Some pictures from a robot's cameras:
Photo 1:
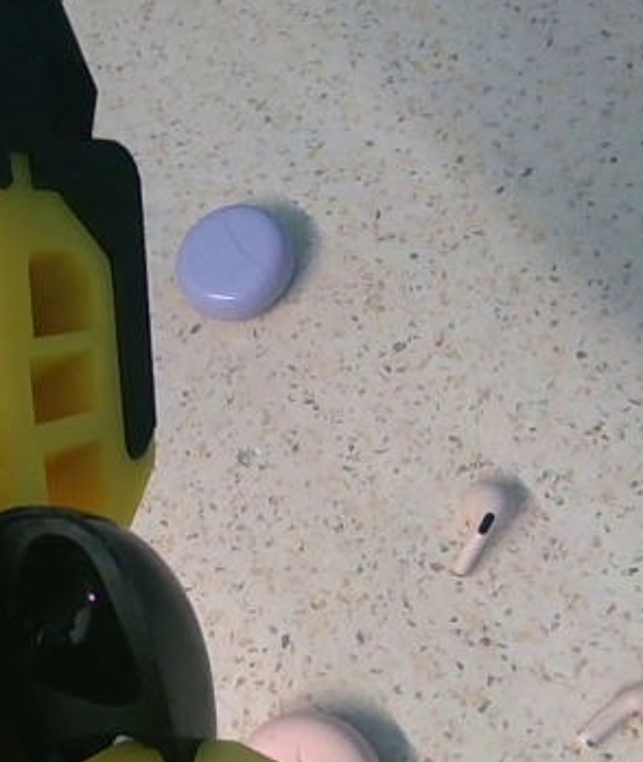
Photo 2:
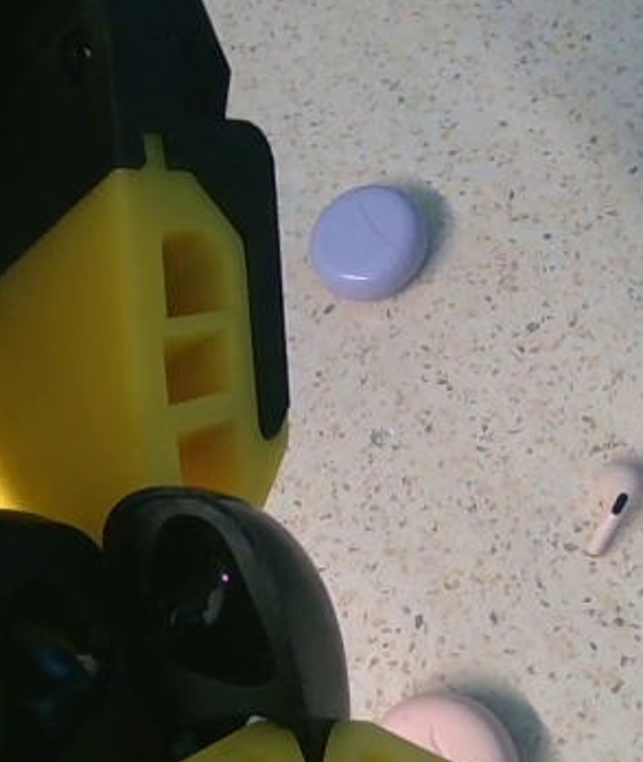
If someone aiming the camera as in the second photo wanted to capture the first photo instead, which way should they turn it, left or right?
right
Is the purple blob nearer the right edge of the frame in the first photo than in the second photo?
no
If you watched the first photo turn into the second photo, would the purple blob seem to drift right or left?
right
